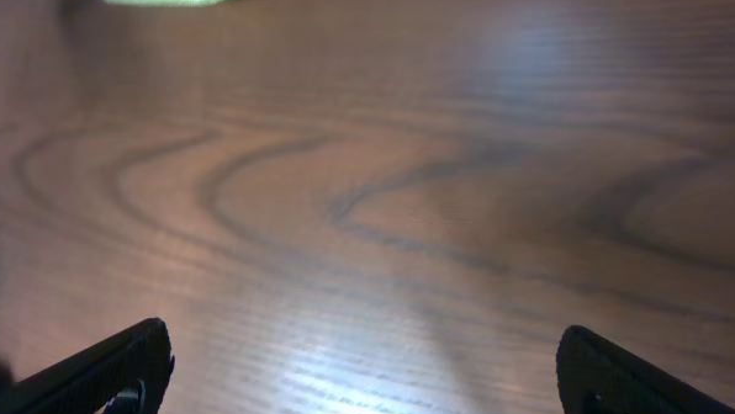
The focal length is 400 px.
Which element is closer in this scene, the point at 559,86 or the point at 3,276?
the point at 559,86

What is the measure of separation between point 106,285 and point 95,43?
0.21 meters

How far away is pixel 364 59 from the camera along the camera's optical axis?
0.811ft

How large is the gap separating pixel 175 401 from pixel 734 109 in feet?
1.09

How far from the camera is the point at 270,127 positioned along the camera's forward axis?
259mm

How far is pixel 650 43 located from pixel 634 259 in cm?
10.7

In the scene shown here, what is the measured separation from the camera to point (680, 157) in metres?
0.18

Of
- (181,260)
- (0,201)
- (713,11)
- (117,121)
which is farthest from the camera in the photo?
(0,201)

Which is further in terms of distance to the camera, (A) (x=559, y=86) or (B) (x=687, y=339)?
(A) (x=559, y=86)

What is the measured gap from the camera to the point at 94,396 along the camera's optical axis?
0.228 feet

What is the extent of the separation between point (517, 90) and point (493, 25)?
0.04 metres

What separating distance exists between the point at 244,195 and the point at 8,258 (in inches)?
8.84

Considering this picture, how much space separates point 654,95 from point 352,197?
0.522 feet

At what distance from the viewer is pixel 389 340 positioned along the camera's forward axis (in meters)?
0.21

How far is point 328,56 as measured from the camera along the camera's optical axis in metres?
0.26

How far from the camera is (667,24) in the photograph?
198 millimetres

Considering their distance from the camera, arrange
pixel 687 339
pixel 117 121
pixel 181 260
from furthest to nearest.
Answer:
pixel 117 121, pixel 181 260, pixel 687 339

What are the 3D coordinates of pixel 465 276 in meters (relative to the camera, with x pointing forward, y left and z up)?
(0.204, -0.050, -0.035)

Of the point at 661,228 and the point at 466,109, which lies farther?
the point at 466,109

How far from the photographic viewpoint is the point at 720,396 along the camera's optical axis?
0.16 m

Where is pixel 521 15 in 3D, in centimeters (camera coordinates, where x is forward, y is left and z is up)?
(22.2, -8.5, 10.6)

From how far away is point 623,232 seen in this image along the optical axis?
186mm

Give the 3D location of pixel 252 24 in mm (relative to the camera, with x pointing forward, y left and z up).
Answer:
(281, 82, 130)
